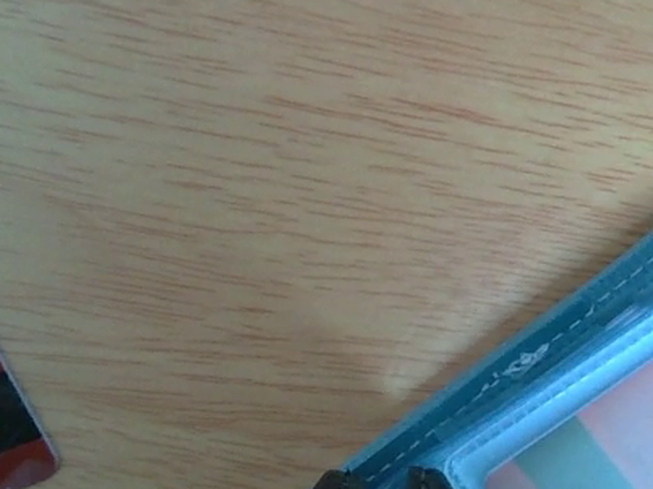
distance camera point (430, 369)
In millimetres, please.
95mm
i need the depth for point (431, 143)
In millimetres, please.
89mm
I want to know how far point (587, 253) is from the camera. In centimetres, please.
9.3cm
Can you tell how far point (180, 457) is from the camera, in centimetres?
9.5cm
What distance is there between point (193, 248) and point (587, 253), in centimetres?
5.8cm
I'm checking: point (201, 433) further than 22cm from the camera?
no
